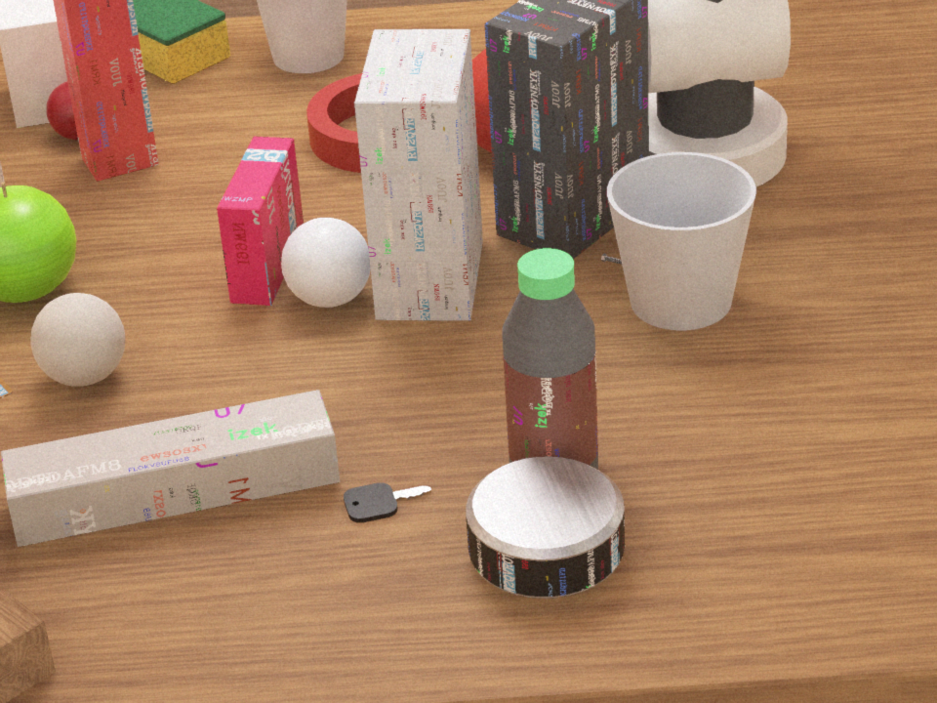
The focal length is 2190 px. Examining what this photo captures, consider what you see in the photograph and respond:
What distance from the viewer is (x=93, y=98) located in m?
1.502

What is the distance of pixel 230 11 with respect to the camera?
3182mm

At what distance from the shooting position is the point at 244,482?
48.49 inches

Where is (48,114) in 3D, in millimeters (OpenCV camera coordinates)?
(-302, -170, 1570)

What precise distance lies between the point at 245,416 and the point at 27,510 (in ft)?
0.436

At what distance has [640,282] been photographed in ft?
4.393

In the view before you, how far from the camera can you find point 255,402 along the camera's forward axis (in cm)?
125.6

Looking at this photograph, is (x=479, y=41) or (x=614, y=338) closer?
(x=614, y=338)

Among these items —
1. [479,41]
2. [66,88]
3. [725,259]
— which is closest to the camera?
[725,259]

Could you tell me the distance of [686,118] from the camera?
1467 millimetres

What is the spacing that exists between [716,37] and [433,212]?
0.236m

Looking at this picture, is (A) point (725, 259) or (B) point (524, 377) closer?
(B) point (524, 377)

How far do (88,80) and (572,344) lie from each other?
1.591 ft

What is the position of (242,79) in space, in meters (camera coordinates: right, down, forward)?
(-0.170, -0.205, 1.649)

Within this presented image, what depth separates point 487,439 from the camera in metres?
1.274

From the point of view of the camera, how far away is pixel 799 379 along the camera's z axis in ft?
4.282

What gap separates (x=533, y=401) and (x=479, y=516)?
0.072 m
